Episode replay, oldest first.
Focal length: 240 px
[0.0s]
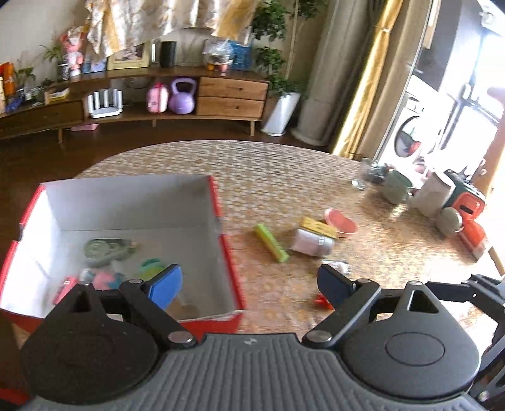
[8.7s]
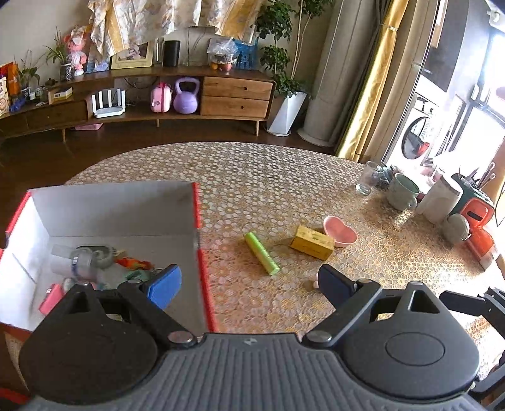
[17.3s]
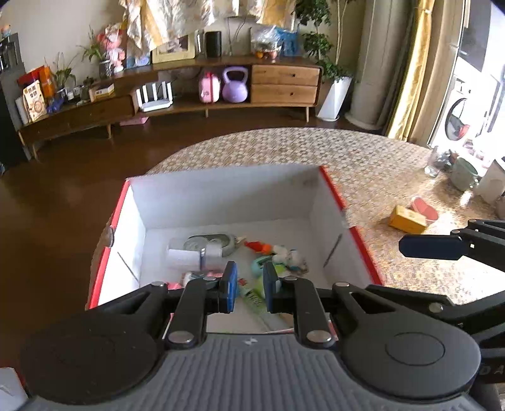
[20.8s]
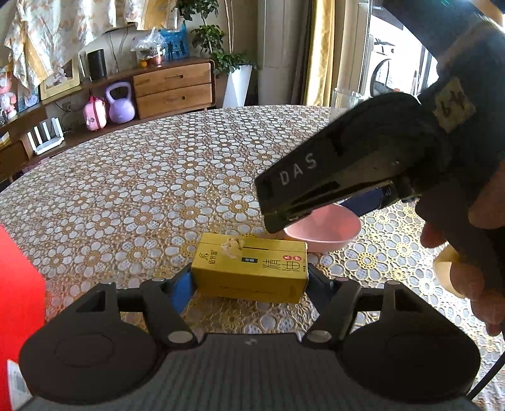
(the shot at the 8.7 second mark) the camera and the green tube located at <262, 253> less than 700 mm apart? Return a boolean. True
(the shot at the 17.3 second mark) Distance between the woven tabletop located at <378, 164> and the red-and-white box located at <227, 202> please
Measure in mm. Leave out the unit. 422
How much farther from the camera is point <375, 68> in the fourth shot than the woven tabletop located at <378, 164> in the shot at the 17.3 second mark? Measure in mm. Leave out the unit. 889
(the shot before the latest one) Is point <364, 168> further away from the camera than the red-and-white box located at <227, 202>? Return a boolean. True
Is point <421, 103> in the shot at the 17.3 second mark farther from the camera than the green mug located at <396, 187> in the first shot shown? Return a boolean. True
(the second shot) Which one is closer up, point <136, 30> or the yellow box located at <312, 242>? yellow box located at <312, 242>
